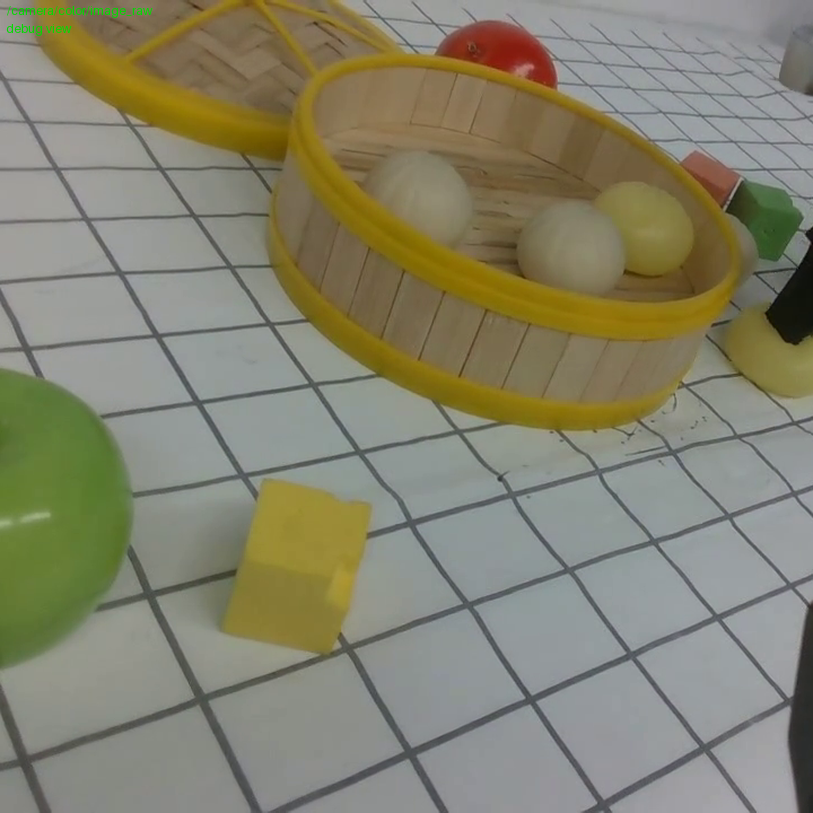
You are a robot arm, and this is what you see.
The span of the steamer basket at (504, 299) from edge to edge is 19.8 centimeters.
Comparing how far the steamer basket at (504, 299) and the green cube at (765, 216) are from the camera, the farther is the green cube.
